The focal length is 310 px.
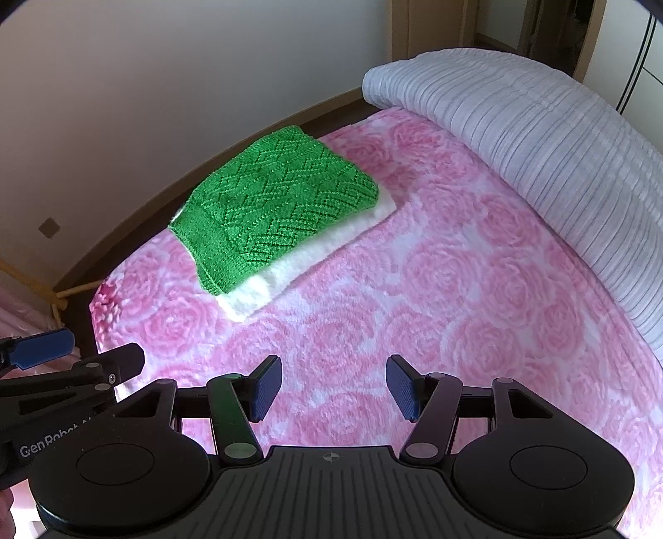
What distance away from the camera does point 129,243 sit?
1.104 meters

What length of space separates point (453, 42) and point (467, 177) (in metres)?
1.201

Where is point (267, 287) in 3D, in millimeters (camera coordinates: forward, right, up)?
(419, -87, 4)

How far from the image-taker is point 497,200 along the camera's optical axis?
0.492 meters

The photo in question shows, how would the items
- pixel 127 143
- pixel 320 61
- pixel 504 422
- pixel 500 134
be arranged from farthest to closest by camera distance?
1. pixel 320 61
2. pixel 127 143
3. pixel 500 134
4. pixel 504 422

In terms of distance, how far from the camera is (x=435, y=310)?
42.2cm

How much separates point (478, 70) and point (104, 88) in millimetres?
1050

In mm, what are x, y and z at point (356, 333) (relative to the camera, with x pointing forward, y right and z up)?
(414, 34, -59)

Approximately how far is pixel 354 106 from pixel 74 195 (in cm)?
125.5

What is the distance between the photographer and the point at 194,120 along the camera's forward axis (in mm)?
927

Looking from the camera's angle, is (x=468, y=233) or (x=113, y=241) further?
(x=113, y=241)

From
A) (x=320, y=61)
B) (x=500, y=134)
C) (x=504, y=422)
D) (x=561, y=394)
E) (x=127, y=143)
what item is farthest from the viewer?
(x=320, y=61)

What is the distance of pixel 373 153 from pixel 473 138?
0.647 ft

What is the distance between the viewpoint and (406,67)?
1.760 feet

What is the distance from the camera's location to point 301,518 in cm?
4.0

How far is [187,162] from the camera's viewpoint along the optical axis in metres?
1.051

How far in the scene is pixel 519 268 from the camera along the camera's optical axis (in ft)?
1.438

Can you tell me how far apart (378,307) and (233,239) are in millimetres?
219

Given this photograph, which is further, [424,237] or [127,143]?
[127,143]

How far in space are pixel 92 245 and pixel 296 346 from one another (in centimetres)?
117.4

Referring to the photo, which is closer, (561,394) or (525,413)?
(525,413)

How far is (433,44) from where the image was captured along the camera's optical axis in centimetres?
104.9

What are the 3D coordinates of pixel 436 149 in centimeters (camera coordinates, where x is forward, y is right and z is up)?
(53.4, 20.6, 27.5)
